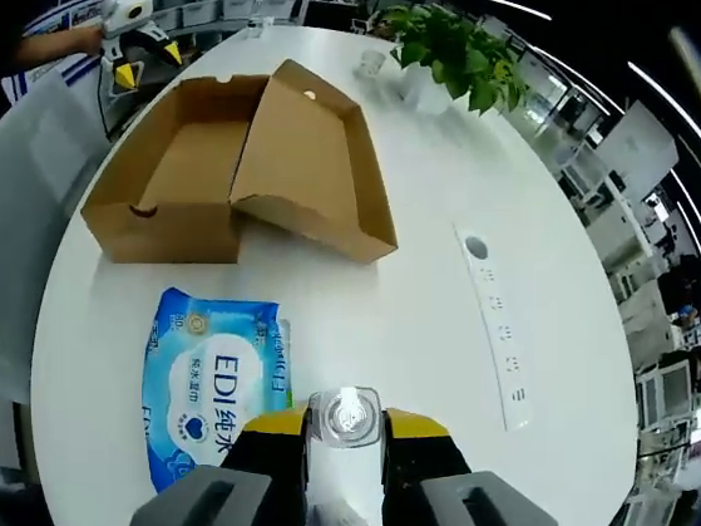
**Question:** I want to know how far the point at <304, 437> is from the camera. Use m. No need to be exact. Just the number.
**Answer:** 0.07

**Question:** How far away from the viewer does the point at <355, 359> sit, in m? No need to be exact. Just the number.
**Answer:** 0.23

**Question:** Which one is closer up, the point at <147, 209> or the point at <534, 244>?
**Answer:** point at <147, 209>

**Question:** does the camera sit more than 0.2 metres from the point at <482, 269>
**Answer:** yes

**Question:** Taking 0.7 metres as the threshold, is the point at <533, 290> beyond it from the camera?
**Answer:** no

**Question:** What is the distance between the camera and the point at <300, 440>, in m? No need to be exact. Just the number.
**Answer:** 0.07

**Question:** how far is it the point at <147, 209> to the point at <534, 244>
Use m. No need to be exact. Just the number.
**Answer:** 0.58

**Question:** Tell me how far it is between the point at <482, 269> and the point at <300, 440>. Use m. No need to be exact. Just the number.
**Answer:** 0.34

